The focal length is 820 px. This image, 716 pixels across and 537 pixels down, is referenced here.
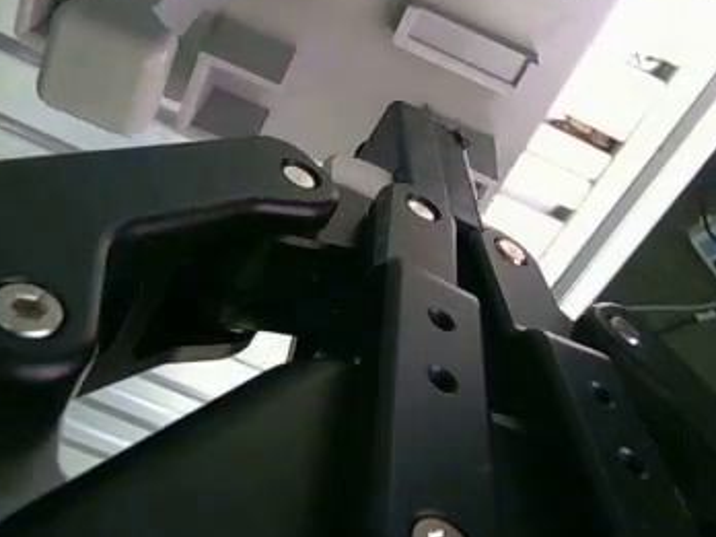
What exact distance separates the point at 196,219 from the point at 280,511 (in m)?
0.04

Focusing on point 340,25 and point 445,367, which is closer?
point 445,367

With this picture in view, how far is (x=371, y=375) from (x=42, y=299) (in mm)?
33

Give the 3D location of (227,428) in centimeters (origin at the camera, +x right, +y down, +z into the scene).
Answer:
(-1.2, 1.5, 7.7)

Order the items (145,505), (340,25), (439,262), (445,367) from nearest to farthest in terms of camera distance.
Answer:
(145,505) < (445,367) < (439,262) < (340,25)

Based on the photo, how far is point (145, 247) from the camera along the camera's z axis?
9.3 centimetres

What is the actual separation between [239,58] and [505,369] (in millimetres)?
229

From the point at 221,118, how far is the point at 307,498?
0.28 m

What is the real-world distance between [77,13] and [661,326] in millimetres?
1372

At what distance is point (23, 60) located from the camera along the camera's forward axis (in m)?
0.36

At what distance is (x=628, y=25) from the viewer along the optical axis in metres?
0.32

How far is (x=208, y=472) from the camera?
0.236ft

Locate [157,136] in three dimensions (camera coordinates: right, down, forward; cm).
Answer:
(-9.3, -6.1, 37.4)

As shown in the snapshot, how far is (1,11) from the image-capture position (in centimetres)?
34.5

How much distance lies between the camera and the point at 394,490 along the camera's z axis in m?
0.07

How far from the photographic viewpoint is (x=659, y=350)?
12.2cm

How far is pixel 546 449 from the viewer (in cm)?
9.3

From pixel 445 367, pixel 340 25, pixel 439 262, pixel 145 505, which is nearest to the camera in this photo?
pixel 145 505

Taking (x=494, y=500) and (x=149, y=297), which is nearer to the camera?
(x=494, y=500)

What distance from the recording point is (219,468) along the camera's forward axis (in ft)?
0.24

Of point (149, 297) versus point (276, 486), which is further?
point (149, 297)

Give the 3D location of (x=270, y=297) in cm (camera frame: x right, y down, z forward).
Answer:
(-1.2, 0.4, 11.3)

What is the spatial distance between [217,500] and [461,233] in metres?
0.07
